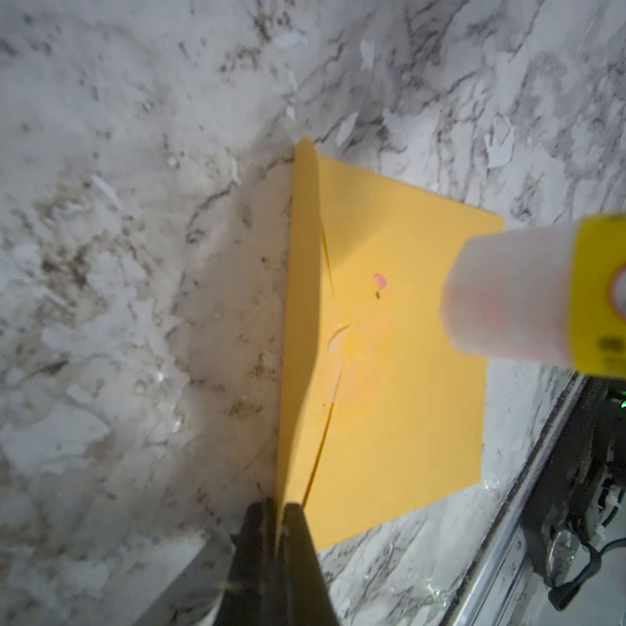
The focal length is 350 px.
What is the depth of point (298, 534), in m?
0.080
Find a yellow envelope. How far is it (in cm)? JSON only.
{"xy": [382, 402], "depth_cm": 11.5}
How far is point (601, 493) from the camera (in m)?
0.208
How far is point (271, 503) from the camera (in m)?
0.096
